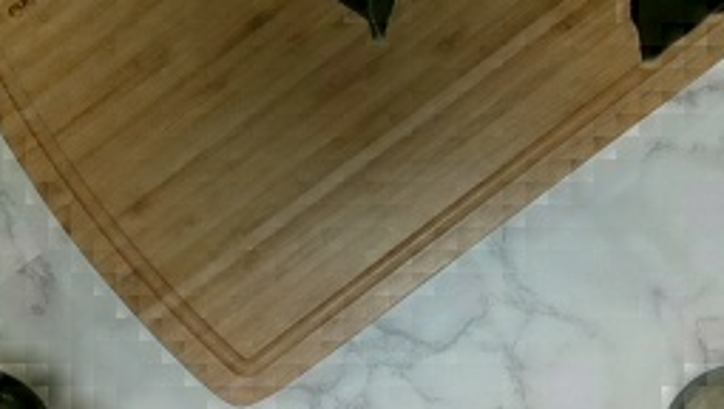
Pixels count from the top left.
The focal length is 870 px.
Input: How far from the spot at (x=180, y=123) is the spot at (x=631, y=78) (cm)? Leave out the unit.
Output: 24.6
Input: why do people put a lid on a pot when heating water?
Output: It traps heat and steam so the water boils sooner.
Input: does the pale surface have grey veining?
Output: yes, marble-like veins
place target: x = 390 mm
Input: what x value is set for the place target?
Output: 390 mm
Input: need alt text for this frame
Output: A wooden board with a grooved border lies at an angle on a white marble-look surface.
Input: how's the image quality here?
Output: soft, with blocky compression artifacts
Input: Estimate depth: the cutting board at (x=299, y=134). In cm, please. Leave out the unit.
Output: 47.6
